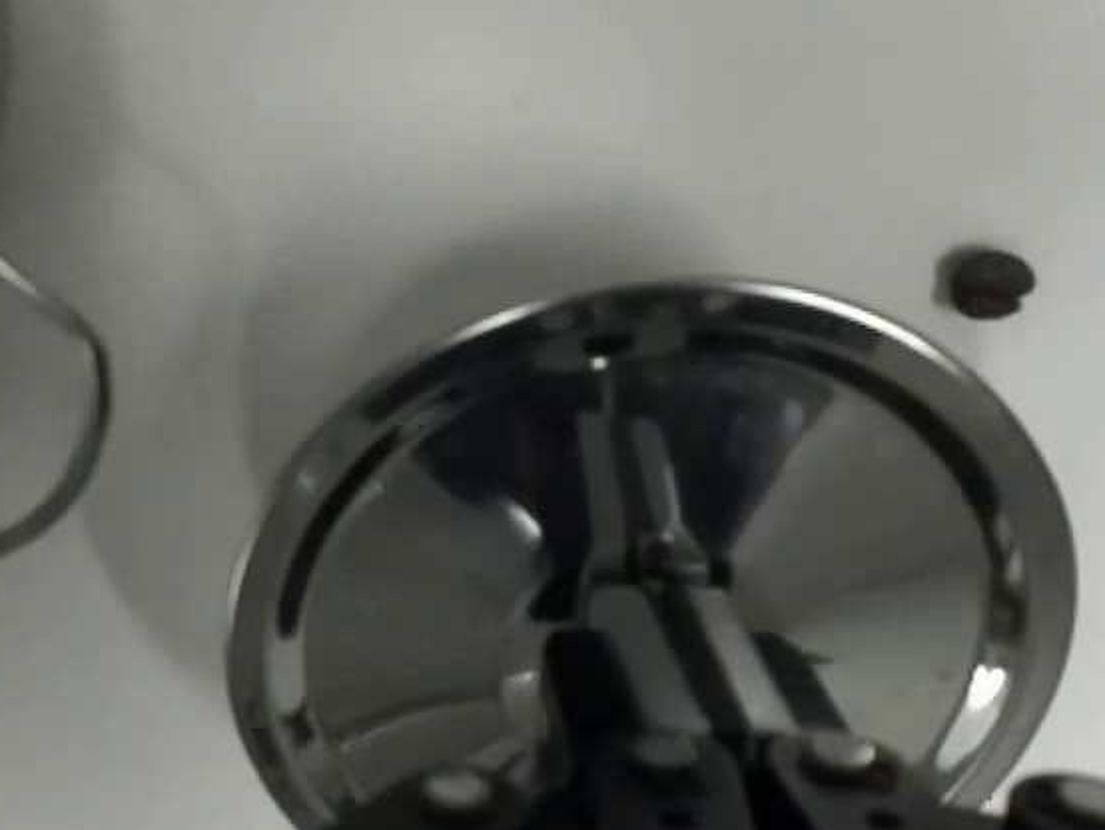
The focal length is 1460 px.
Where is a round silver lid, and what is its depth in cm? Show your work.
Position in the image: (870, 493)
Edge pixels: (242, 564), (1069, 532)
Span in the image = √((1069 − 242)² + (564 − 532)²) = 828 px
Actual span ≈ 10.4 cm
Depth = focal length × actual span / span in the image = 1460 × 10.4 / 828 = 18.3 cm
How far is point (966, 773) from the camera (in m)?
0.193
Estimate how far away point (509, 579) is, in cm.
18.9
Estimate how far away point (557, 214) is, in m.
0.199
